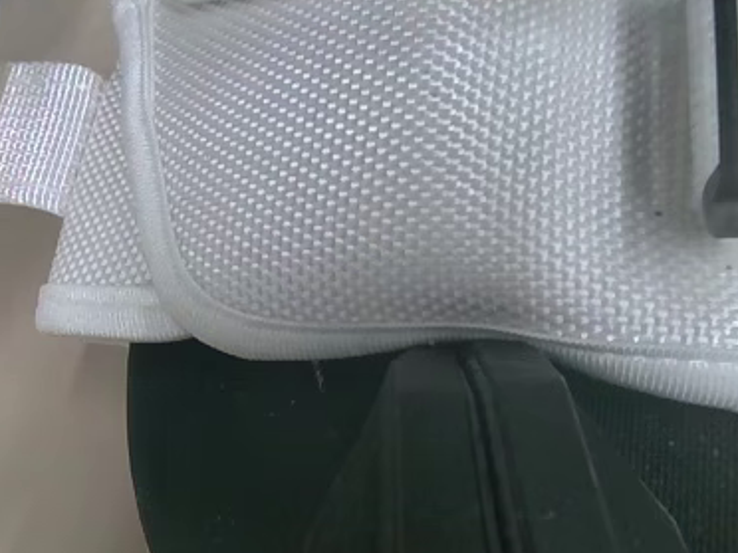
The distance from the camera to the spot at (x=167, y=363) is 114 millimeters.
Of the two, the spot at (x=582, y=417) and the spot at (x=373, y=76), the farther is the spot at (x=373, y=76).
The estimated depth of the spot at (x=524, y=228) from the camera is 85 millimeters.
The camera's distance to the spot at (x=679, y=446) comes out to 84 millimeters.
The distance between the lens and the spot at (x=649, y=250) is 84 millimeters.
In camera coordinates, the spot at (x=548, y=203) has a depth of 86 millimeters.
